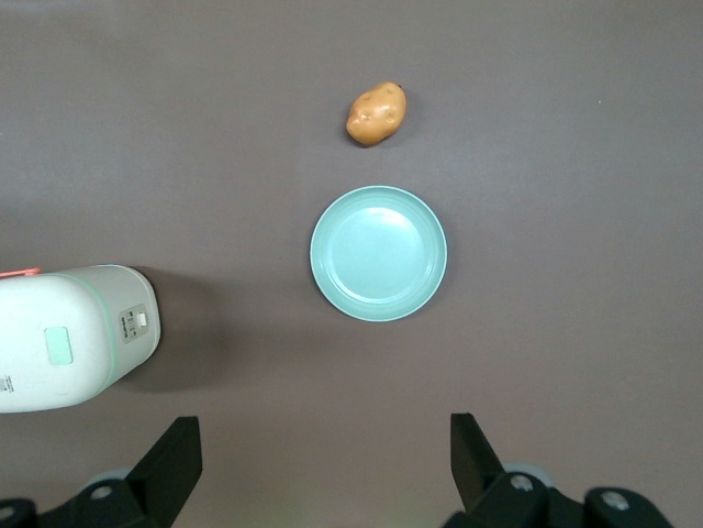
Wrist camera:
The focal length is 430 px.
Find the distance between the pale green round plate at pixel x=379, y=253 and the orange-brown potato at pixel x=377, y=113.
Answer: 7.8 in
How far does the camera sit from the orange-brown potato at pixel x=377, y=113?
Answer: 22.3 in
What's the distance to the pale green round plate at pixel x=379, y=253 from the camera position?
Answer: 24.9 in
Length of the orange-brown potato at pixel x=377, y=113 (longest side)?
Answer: 3.7 in
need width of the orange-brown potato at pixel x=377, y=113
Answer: 2.6 in
